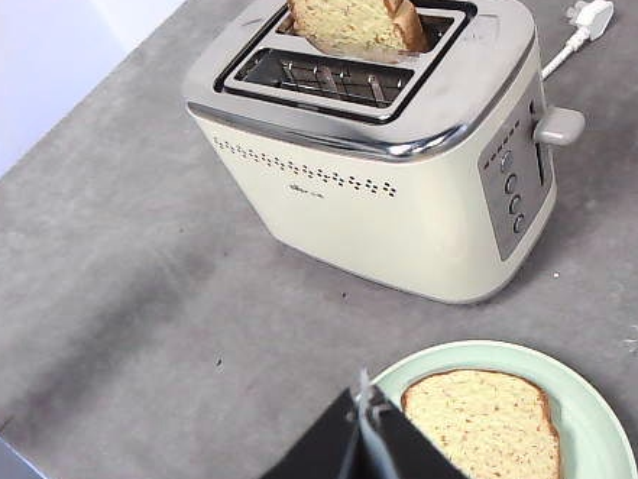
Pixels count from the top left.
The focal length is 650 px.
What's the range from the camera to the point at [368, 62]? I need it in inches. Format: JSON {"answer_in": 17.9}
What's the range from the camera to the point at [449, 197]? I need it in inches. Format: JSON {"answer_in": 16.1}
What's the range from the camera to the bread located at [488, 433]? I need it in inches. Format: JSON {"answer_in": 16.4}
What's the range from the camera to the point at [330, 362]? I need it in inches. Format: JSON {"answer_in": 20.7}
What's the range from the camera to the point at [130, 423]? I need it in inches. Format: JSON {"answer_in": 22.1}
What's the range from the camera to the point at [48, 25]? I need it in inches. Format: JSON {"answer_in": 62.3}
